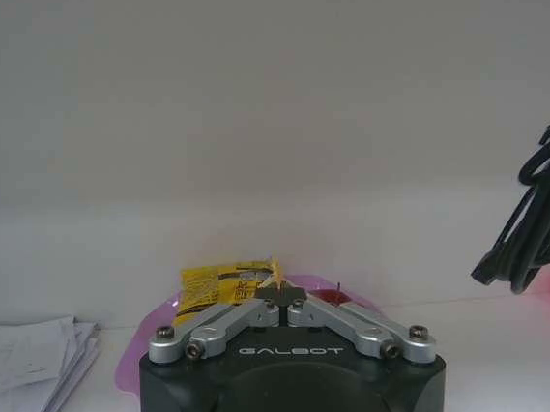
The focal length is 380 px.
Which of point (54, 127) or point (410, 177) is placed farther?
point (410, 177)

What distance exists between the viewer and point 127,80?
0.378 meters

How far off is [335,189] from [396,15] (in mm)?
190

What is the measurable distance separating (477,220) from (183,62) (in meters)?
0.382

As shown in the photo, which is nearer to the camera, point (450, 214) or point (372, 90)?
point (372, 90)

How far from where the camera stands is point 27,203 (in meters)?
0.404

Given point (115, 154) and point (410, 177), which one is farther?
point (410, 177)

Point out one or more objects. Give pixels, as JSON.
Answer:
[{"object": "yellow snack packet", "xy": [226, 283]}, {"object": "pink dish", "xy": [133, 363]}, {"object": "black cable", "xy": [535, 215]}]

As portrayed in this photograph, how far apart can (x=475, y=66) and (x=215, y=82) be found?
0.278 meters

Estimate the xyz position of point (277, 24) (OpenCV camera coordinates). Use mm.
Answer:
(3, -182, 377)

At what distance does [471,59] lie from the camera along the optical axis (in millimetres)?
409

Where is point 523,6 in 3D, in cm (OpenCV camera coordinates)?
(25.7, -20.7, 40.0)

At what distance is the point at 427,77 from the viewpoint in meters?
0.410

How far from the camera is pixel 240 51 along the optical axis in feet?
1.249

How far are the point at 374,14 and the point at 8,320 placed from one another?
542mm

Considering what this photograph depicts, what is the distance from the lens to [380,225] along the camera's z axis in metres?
0.459

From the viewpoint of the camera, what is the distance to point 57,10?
0.354 meters

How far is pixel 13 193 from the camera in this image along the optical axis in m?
0.398
